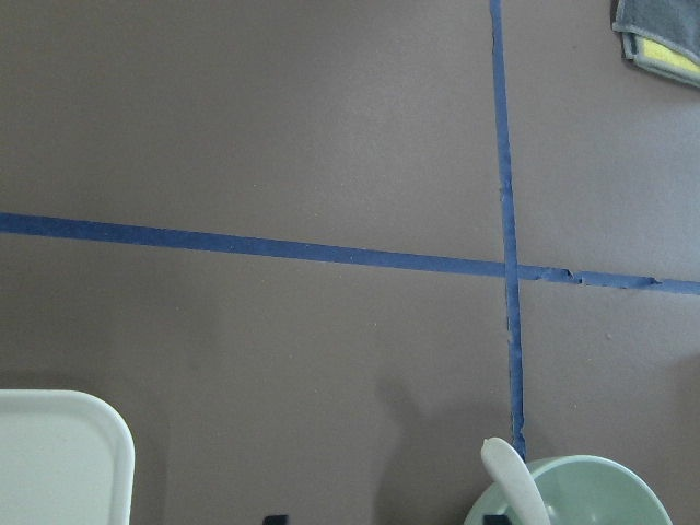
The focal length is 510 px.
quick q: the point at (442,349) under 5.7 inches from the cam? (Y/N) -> N
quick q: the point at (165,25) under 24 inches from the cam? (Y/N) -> Y
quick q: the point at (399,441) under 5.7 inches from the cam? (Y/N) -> N
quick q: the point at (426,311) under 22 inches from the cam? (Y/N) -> Y
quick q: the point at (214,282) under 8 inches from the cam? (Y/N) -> N
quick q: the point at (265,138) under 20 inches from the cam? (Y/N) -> Y
